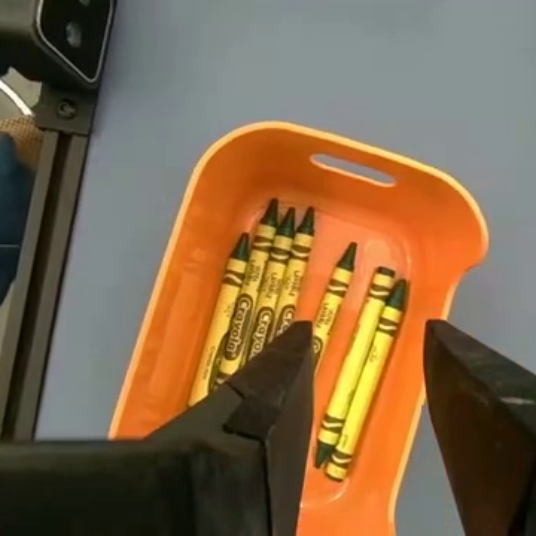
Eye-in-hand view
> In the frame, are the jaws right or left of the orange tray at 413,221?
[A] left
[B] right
[A] left
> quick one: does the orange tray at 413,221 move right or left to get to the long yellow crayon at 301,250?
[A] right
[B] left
[B] left
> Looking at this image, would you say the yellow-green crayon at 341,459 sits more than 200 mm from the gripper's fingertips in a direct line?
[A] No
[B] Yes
[A] No
